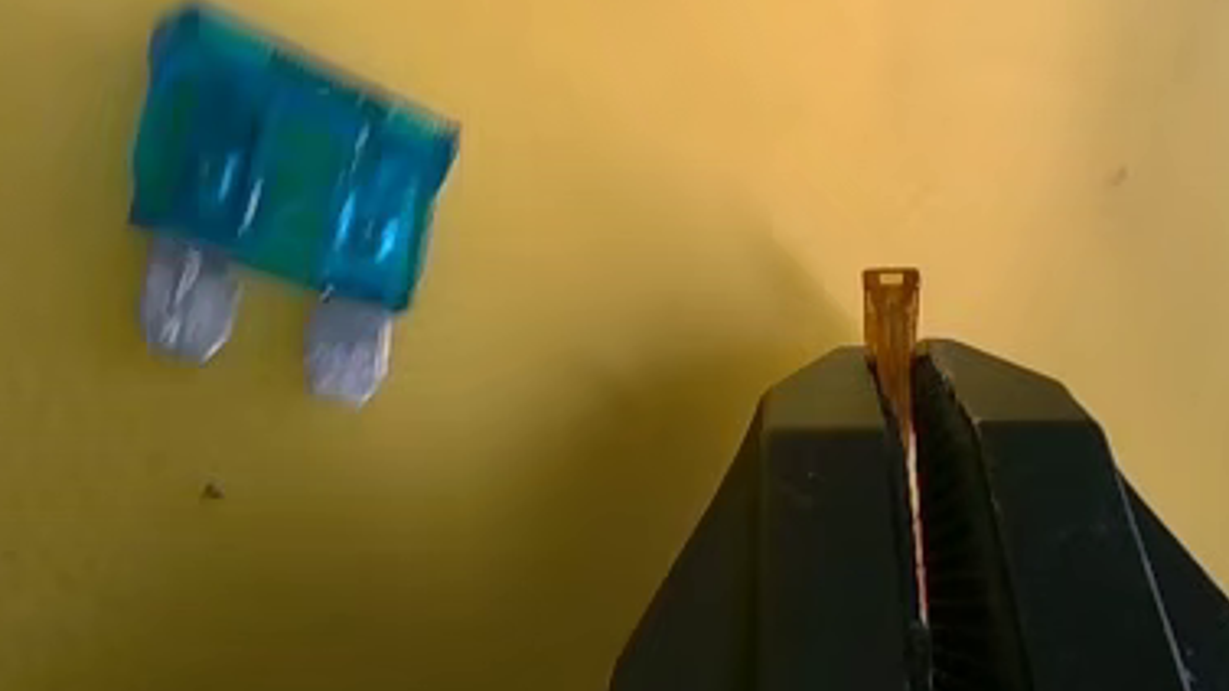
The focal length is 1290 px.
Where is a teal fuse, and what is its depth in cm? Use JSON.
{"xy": [285, 167], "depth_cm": 7.6}
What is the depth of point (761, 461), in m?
0.079
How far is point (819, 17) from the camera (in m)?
0.134
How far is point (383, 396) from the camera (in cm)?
8.2
